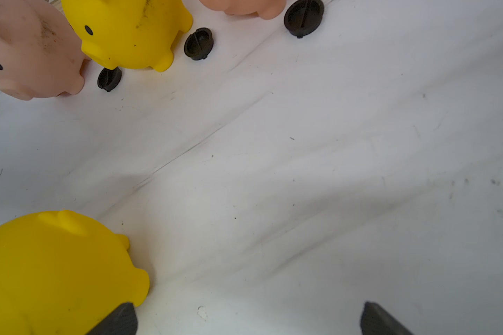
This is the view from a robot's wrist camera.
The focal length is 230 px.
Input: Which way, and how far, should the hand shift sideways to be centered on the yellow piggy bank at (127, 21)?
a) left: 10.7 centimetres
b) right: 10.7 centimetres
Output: a
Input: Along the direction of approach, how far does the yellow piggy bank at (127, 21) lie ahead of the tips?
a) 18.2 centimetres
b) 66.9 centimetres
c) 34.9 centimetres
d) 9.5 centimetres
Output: a
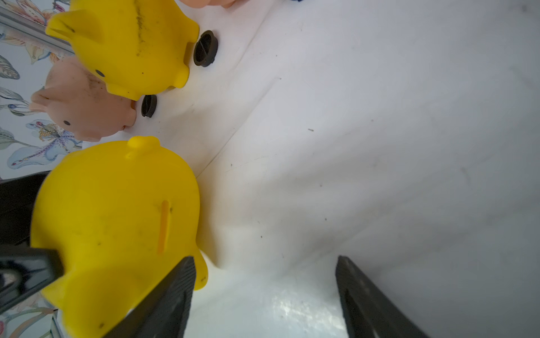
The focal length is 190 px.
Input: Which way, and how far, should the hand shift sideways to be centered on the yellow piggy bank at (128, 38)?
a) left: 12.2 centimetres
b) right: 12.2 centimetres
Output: a
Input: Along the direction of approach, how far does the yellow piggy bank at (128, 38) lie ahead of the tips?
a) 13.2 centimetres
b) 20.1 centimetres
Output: a
